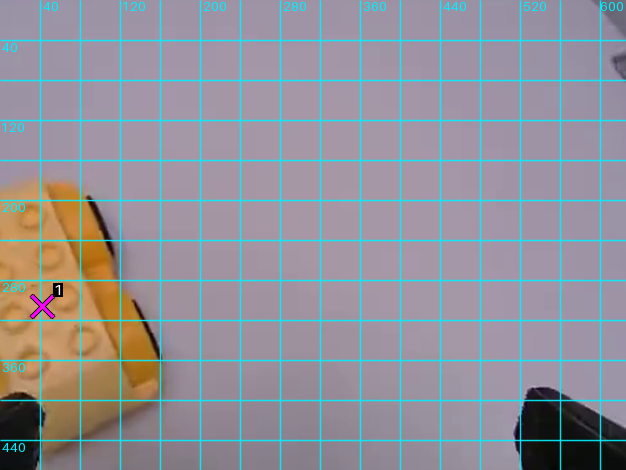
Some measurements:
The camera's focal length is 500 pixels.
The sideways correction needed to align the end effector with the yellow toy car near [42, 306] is 3.1 in to the left.
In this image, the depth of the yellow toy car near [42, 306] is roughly 6.5 in.
